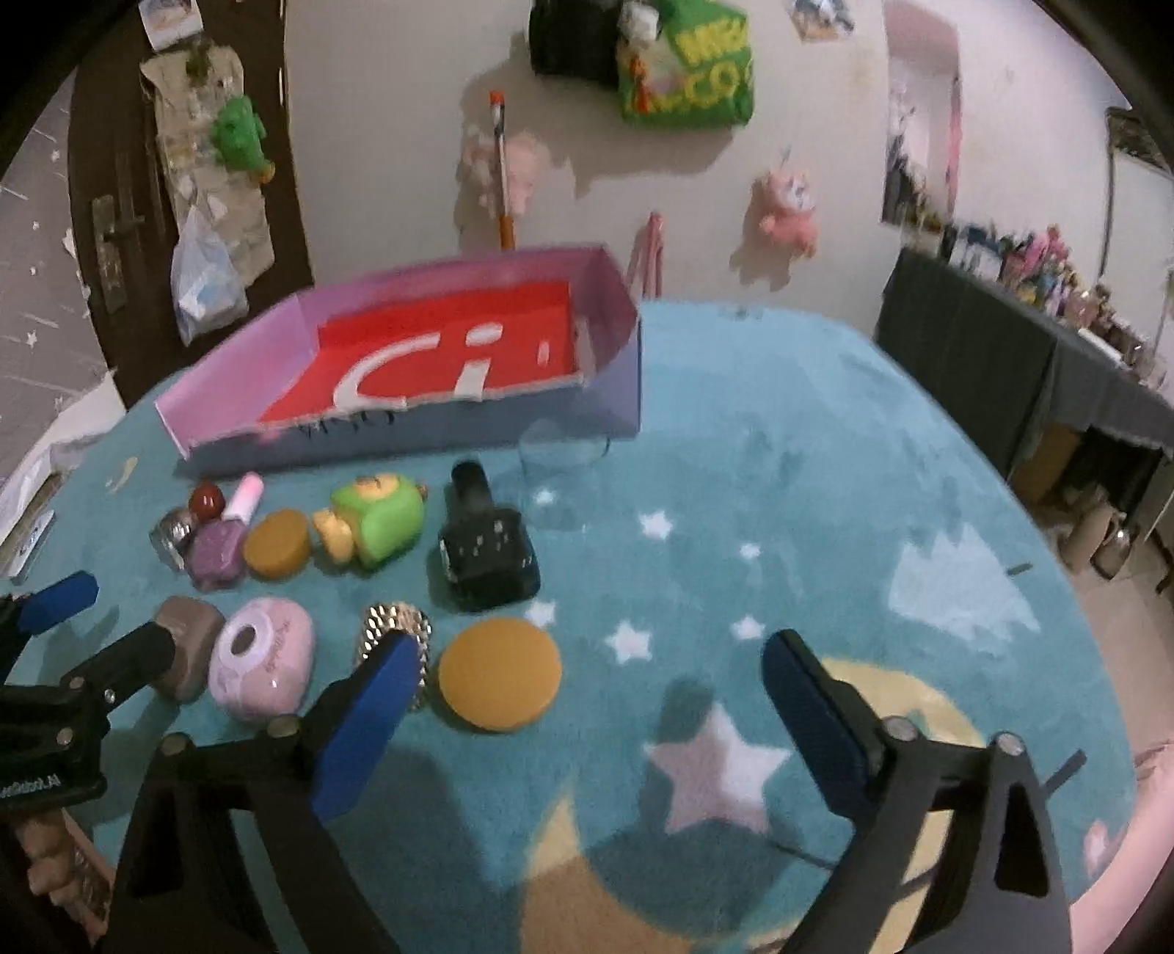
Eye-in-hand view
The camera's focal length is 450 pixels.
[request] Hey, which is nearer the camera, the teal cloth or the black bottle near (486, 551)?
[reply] The black bottle.
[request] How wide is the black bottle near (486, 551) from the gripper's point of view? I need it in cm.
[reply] About 3.3 centimetres.
